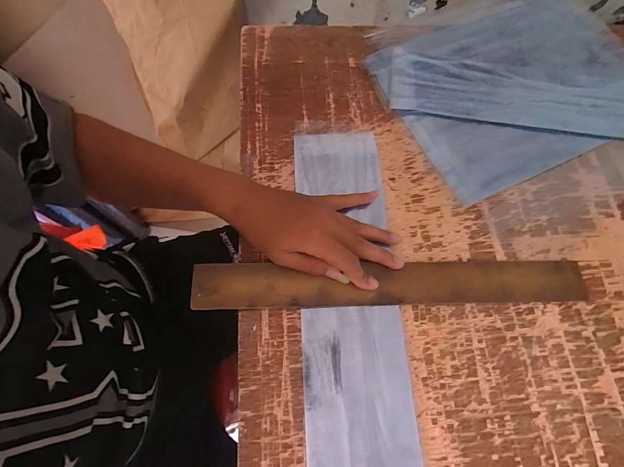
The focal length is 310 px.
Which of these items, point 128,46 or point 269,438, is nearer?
point 269,438

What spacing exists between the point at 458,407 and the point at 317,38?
52.5cm

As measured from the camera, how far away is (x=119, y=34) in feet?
2.397

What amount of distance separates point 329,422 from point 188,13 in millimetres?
829

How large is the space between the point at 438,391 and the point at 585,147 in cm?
39.1

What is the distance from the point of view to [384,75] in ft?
1.470

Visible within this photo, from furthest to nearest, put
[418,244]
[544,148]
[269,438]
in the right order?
[544,148] → [418,244] → [269,438]

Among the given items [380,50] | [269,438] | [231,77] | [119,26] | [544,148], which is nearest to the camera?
[269,438]

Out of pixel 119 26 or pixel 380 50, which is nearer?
pixel 380 50

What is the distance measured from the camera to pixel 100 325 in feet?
1.055

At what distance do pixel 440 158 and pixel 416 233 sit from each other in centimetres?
11.4

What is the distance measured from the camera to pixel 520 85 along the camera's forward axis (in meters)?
0.454

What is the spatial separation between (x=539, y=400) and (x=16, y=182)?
0.499 meters

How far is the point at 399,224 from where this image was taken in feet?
1.236

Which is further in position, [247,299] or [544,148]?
[544,148]

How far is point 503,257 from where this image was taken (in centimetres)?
37.0

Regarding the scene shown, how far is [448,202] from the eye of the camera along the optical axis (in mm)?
390

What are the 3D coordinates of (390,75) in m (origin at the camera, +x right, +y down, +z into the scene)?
(0.112, -0.225, 0.444)

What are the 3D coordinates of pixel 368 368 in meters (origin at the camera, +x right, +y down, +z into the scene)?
(0.057, 0.135, 0.312)

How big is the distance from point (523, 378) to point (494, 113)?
33.8 centimetres

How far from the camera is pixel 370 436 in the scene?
0.291 m

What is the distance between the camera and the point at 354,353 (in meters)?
0.318

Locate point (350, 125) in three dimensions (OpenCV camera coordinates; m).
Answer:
(0.053, -0.147, 0.425)
